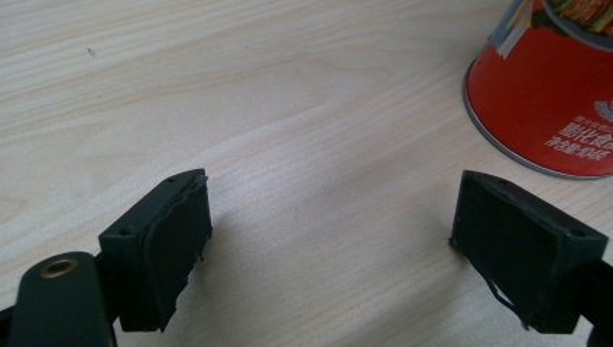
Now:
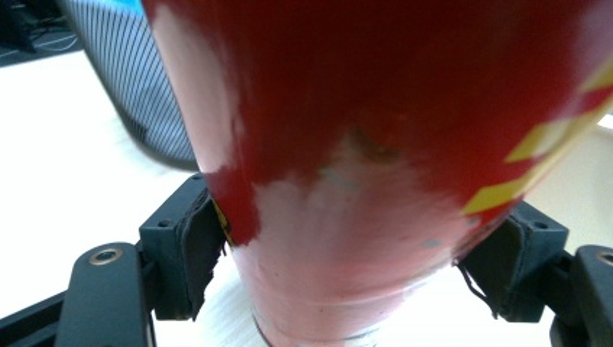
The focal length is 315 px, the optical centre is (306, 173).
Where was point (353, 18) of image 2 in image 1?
moved
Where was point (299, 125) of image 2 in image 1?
moved
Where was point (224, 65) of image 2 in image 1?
moved
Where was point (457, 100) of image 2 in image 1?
moved
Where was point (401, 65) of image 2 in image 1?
moved
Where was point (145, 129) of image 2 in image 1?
out of view
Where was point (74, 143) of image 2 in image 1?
out of view
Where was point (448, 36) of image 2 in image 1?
moved
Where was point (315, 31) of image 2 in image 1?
moved
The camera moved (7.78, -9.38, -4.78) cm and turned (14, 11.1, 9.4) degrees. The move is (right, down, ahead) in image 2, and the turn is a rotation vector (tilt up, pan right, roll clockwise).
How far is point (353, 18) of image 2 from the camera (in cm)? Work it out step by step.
In image 1: it moved, so can't triangulate
Depth ≈ 3.2 cm
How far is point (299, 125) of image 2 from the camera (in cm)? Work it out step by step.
In image 1: it moved, so can't triangulate
Depth ≈ 4.2 cm
